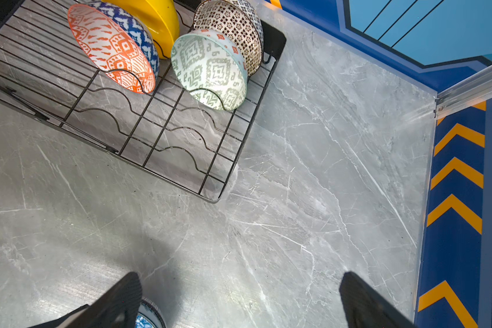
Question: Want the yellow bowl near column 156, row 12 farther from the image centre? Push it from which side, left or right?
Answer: right

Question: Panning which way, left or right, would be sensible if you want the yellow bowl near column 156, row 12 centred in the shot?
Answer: left

